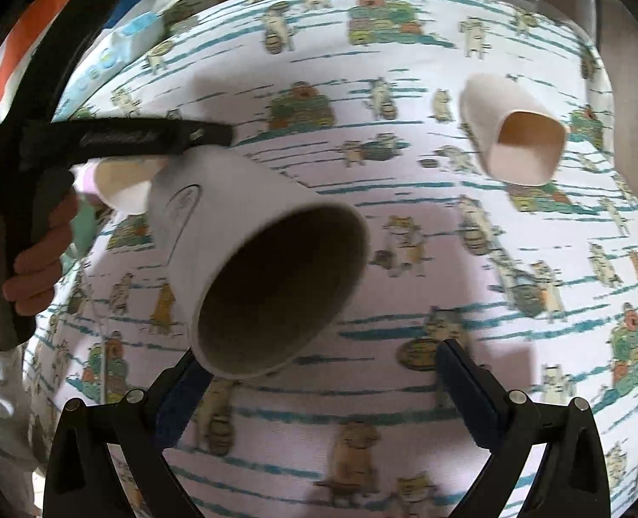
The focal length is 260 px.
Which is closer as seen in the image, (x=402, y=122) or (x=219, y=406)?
(x=219, y=406)

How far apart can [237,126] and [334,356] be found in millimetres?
266

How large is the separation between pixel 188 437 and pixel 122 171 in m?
0.26

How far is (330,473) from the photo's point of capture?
0.294 ft

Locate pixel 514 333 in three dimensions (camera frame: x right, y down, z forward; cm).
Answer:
(10.3, 3.9, 10.6)

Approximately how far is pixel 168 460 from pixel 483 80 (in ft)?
1.24

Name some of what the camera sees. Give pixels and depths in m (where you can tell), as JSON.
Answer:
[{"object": "beige square cup", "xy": [515, 134], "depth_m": 0.179}, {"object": "large white cup", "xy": [258, 257]}]

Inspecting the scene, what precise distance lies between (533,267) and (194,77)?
0.34 metres

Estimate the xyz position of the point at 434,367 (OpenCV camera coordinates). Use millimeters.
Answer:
(55, 52, 108)

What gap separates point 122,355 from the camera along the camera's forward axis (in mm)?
145

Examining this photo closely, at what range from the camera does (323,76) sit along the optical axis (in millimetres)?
219

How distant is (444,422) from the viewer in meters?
0.09

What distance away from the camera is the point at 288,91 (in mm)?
233

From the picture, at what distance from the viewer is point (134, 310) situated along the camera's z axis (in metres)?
0.17

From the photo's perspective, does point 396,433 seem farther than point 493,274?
No

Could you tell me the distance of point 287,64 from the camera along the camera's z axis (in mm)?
206

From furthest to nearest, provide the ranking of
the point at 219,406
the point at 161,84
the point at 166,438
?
1. the point at 161,84
2. the point at 219,406
3. the point at 166,438

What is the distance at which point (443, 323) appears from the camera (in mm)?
120
